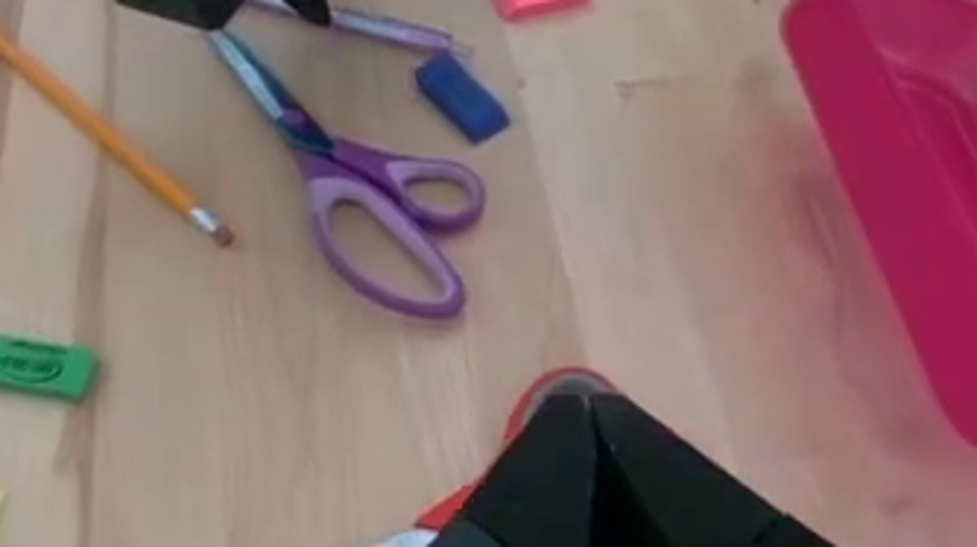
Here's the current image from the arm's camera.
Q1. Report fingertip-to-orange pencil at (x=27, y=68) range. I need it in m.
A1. 0.410 metres

